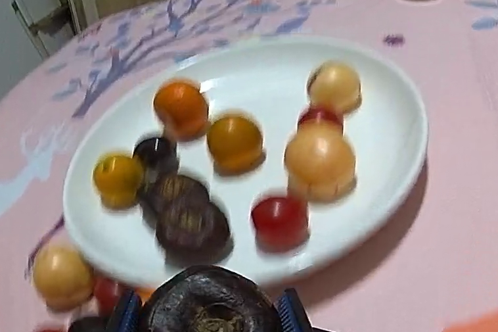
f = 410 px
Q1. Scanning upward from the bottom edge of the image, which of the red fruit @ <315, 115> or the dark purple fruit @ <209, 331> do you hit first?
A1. the dark purple fruit

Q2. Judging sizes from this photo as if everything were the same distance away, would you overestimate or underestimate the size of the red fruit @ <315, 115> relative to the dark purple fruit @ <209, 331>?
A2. underestimate

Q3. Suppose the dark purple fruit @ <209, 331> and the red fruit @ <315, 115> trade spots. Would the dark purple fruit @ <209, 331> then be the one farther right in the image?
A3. yes

